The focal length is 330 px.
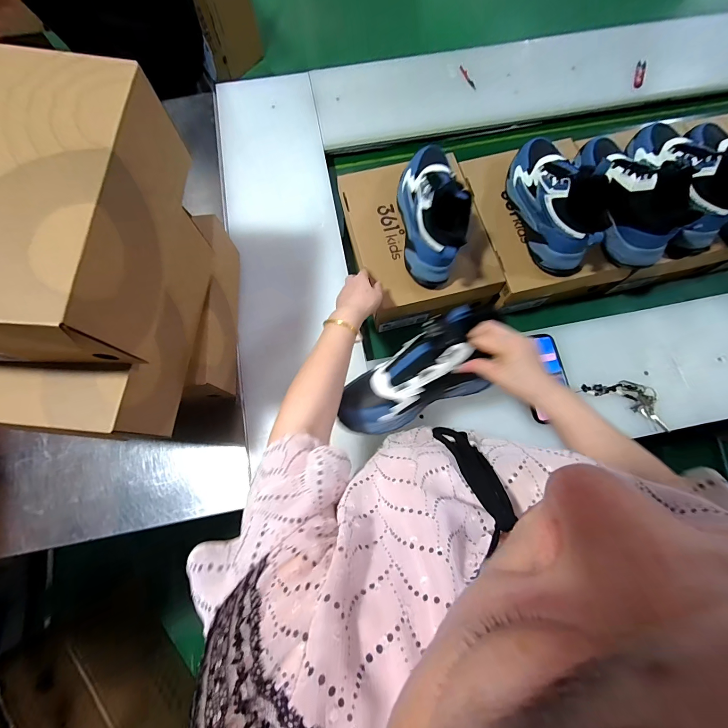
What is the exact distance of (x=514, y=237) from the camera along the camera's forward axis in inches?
25.60

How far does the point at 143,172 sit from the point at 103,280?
5.73 inches

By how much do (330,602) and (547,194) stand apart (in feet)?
2.140

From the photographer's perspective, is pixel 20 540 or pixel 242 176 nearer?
pixel 20 540

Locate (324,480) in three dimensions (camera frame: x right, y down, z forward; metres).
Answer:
(-0.032, 0.095, 0.271)

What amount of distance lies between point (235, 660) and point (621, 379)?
751mm

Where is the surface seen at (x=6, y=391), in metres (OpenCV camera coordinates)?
(-0.415, 0.032, 0.386)

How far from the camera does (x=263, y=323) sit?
2.288 ft

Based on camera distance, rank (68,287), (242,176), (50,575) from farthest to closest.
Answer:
(50,575)
(242,176)
(68,287)

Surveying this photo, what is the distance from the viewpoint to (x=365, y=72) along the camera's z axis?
33.19 inches

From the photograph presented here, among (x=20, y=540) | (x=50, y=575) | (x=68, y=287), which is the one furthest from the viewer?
(x=50, y=575)

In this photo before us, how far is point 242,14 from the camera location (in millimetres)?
1600

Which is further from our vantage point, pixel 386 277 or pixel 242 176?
pixel 242 176

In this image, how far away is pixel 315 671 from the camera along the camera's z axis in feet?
0.492

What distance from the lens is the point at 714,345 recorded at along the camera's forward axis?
0.668 m

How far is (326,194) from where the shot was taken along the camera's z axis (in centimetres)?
75.6

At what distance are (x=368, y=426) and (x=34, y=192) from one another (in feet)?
1.438

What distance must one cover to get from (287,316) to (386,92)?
0.632 meters

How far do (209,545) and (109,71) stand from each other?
0.480 meters

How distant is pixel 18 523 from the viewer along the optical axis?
0.570 metres

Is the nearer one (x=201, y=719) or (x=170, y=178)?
(x=201, y=719)

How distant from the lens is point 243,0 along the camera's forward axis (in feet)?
5.145

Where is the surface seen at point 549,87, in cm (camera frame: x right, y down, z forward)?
(48.6, -72.3, 87.2)
